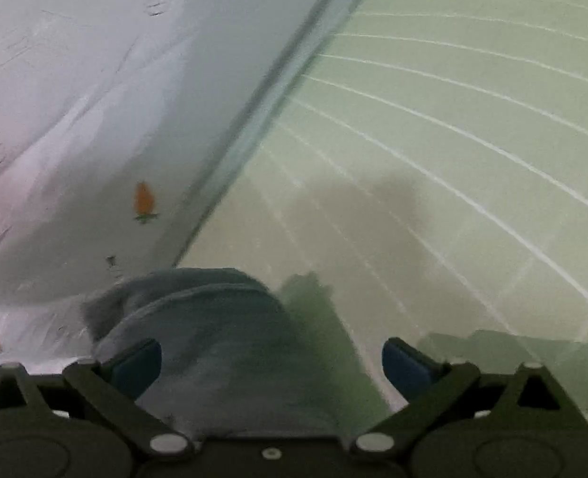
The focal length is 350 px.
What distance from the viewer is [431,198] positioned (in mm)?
216

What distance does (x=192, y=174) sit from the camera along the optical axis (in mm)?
457

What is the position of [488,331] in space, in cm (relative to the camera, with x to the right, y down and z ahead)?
(9.9, 4.6, 15.4)

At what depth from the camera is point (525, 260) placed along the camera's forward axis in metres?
0.151

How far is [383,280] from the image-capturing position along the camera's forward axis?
221 mm

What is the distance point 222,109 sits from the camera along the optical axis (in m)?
0.422

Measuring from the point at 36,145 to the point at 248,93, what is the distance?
287 millimetres

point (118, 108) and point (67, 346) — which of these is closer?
point (118, 108)

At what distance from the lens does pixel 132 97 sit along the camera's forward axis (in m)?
0.358

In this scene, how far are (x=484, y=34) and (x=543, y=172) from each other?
144mm

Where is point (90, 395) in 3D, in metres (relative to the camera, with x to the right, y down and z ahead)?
(-0.046, 0.035, 0.065)

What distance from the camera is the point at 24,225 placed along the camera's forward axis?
0.392m

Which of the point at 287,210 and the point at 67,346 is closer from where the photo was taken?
the point at 287,210

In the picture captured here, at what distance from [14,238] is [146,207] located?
0.708 feet

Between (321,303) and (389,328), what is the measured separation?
66mm

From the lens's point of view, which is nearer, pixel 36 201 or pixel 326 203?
pixel 326 203

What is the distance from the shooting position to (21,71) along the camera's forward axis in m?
0.302

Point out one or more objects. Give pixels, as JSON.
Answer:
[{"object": "bunched denim", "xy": [215, 328]}]
